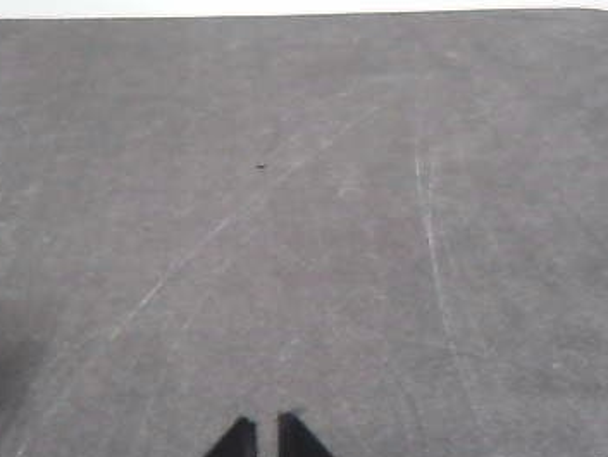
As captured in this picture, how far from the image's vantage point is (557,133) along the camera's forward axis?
0.509 m

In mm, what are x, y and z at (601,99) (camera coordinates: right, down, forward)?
(208, -90, 562)

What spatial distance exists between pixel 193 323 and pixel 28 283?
0.266 feet

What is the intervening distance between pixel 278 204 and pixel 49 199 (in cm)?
12.2

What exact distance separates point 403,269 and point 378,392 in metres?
0.086

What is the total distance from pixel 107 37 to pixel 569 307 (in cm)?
44.2

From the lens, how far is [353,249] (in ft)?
1.258

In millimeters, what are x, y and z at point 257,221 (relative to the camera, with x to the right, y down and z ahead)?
(-24, -4, 401)

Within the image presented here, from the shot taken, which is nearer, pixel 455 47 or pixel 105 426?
pixel 105 426

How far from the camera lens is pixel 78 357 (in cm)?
30.6

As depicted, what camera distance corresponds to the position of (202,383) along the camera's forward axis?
29.8 centimetres

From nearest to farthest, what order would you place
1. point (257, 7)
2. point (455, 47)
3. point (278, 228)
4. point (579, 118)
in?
1. point (278, 228)
2. point (579, 118)
3. point (455, 47)
4. point (257, 7)

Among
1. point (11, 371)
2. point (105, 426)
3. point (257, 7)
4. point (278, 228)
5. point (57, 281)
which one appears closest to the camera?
point (105, 426)

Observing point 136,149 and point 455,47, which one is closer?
point 136,149

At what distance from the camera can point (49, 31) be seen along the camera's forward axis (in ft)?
2.094

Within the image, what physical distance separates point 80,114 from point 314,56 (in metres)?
0.201

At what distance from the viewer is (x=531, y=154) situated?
0.482 meters

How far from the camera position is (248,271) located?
363mm

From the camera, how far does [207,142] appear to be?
47.6 centimetres

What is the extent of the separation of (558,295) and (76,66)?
38.8 cm

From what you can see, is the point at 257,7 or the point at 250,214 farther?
the point at 257,7

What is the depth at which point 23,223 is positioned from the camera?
1.273ft

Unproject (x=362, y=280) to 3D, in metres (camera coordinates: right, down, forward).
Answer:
(0.027, 0.024, 0.362)
